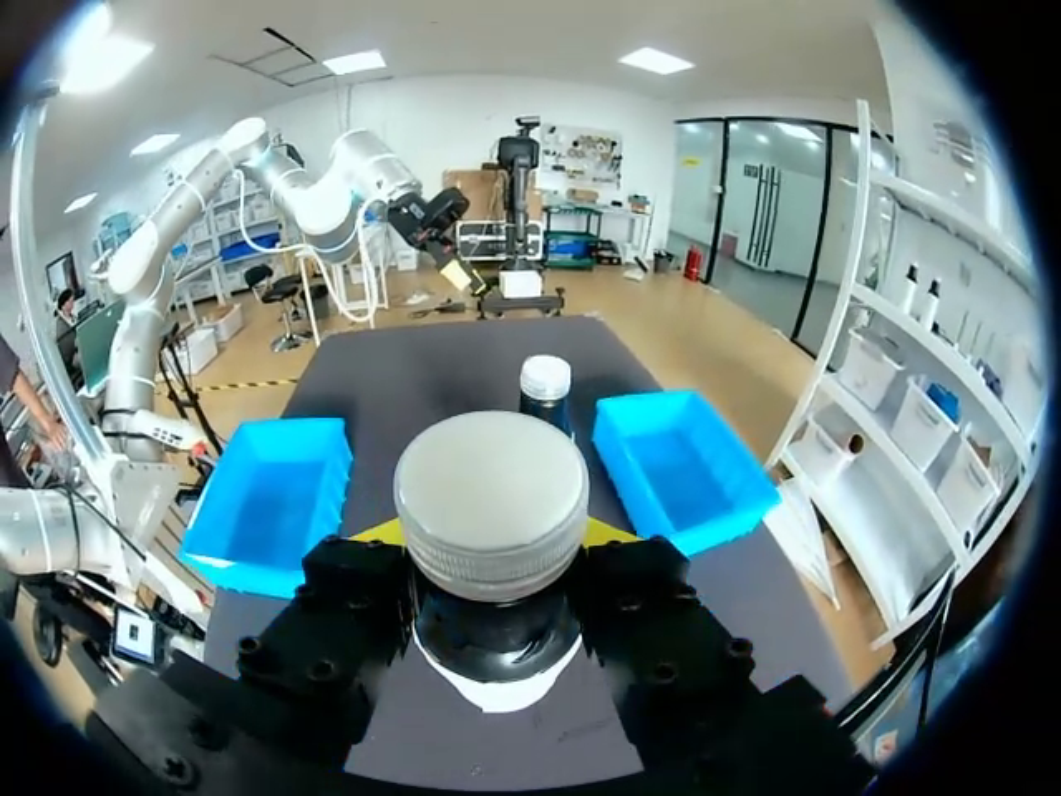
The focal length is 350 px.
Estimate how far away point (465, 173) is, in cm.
344.6
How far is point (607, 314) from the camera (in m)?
2.87
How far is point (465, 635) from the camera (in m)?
0.08
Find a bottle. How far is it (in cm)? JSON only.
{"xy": [547, 373], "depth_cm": 27.2}
